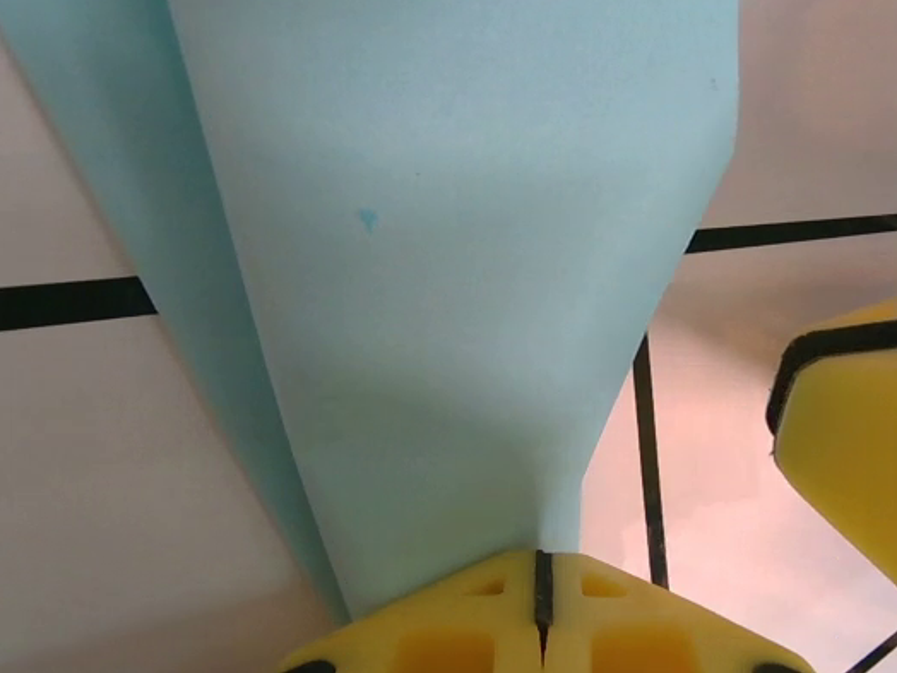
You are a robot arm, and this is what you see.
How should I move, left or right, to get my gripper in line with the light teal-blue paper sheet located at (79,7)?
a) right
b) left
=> b
